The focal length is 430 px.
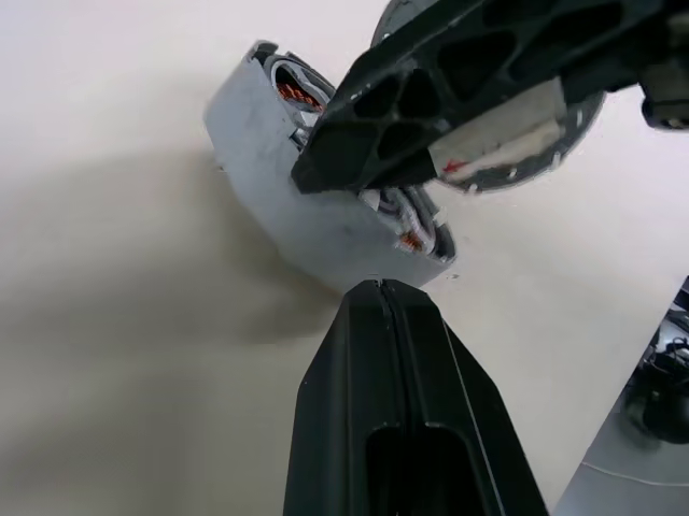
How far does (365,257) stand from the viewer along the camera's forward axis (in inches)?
4.60

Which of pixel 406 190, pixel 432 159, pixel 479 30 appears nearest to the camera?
pixel 479 30

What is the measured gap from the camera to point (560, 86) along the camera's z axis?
0.261 feet

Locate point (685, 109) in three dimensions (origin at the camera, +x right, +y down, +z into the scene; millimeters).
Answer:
(65, -29, 79)

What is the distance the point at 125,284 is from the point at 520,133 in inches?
4.36

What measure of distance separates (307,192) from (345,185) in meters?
0.011

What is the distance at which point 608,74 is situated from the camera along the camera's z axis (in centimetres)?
8.0

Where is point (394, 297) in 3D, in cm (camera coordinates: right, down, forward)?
(1.0, 0.7, 8.1)

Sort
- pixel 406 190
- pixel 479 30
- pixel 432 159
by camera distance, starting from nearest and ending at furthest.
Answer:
pixel 479 30 → pixel 432 159 → pixel 406 190

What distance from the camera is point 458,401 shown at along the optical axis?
6.0 cm

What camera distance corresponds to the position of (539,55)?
0.074m

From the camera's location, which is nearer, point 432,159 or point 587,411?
point 432,159

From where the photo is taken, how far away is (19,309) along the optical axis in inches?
4.29

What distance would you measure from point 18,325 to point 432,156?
110mm

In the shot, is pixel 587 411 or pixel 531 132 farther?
pixel 587 411

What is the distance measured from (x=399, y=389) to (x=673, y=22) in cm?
7.6

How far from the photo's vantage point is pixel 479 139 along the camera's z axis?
8.9 cm

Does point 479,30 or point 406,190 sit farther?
point 406,190

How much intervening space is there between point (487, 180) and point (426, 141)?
26 millimetres

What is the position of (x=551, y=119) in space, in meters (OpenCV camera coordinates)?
(0.043, -0.029, 0.087)

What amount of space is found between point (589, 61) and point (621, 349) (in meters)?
0.133

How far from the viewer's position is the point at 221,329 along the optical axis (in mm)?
120

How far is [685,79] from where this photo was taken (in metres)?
0.074
